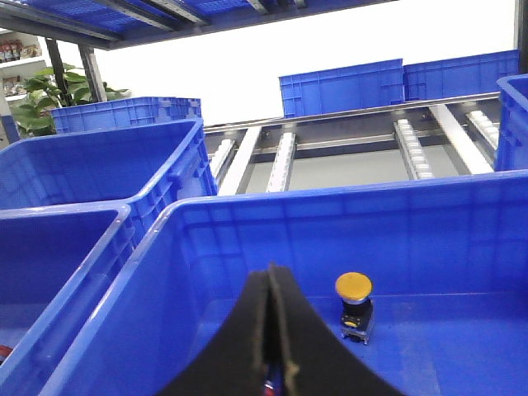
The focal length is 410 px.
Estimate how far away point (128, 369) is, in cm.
36.7
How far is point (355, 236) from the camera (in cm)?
48.2
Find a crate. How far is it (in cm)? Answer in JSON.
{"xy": [371, 84], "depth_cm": 143.0}
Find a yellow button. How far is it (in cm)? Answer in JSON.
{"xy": [352, 285], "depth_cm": 44.3}
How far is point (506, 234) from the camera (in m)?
0.455
